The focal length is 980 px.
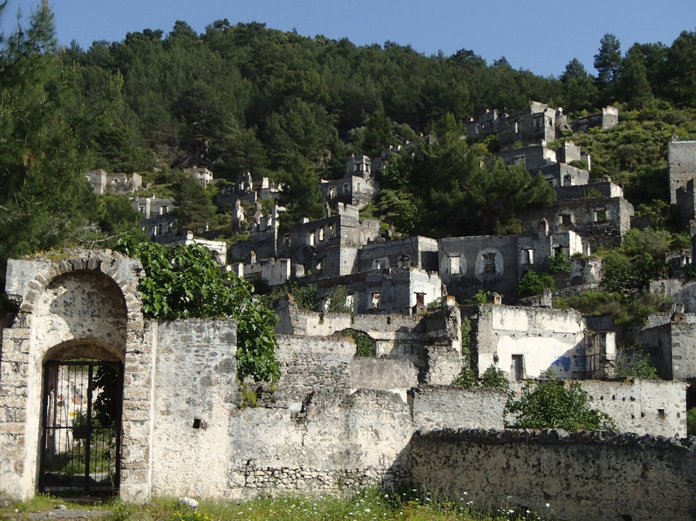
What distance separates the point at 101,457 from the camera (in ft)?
73.6

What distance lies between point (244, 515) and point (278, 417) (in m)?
2.35

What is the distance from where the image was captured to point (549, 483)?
16438mm

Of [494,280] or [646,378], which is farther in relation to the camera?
[494,280]

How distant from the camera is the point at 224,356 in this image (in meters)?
17.5

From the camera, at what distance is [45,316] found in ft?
56.2

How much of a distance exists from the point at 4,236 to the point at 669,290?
35.2 meters

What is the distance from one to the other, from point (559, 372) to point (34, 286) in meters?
23.6

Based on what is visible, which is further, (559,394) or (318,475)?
(559,394)

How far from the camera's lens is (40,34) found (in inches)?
744

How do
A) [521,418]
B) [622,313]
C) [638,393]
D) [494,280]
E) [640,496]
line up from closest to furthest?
[640,496]
[521,418]
[638,393]
[622,313]
[494,280]

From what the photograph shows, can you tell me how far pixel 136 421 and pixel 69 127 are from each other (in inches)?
251

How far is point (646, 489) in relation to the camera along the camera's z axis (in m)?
15.2

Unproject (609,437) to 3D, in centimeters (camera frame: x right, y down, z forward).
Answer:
(423, 286, 1591)

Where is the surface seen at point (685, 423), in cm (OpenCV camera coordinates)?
(1064, 513, 3100)

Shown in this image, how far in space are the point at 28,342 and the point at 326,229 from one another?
150 ft

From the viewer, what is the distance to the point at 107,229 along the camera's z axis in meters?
51.8

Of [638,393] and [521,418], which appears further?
[638,393]

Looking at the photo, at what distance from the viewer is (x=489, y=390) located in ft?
70.1

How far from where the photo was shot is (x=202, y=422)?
17.3 metres

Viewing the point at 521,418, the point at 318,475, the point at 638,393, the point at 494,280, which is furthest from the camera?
the point at 494,280

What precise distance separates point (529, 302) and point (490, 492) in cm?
2919

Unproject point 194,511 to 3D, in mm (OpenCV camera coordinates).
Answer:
(-2449, 4006, 15727)
